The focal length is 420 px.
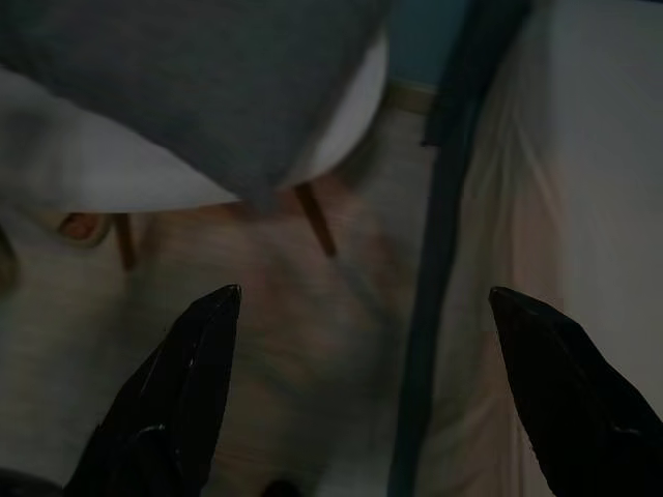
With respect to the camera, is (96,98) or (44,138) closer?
(96,98)

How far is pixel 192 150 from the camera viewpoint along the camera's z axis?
0.29m

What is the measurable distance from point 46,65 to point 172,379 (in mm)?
333

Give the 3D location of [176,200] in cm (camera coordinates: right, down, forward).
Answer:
(-14.1, -4.0, 37.8)

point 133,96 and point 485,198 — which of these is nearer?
point 133,96

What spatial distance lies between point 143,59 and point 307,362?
0.62 meters

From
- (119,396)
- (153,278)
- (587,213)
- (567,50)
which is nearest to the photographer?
(119,396)

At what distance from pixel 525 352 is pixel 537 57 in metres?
0.48

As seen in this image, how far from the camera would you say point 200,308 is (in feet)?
0.31

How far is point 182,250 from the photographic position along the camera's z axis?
0.84m

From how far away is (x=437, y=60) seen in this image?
80.7 cm

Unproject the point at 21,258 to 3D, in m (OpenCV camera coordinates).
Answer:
(-0.628, 0.028, 0.841)

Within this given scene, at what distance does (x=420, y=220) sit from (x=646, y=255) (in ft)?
1.79

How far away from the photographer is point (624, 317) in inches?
11.79

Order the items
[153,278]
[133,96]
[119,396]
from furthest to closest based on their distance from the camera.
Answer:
[153,278] > [133,96] > [119,396]

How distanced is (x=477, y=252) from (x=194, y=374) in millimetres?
438

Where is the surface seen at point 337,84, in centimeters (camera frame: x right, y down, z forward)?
(0.4, -13.3, 34.7)

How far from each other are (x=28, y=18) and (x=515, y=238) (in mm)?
429

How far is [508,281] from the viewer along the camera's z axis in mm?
369

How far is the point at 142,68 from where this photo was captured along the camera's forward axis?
27.8 centimetres

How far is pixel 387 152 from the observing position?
915 mm

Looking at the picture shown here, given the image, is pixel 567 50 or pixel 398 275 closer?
pixel 567 50

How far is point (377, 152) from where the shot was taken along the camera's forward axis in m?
0.91
